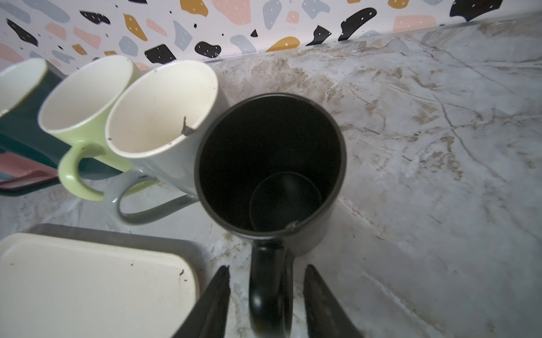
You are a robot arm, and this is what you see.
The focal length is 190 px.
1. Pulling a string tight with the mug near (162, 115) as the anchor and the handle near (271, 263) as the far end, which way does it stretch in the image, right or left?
right
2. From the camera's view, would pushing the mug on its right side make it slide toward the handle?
no
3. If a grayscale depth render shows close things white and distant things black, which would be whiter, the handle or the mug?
the handle
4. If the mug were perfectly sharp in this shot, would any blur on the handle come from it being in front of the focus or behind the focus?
in front of the focus
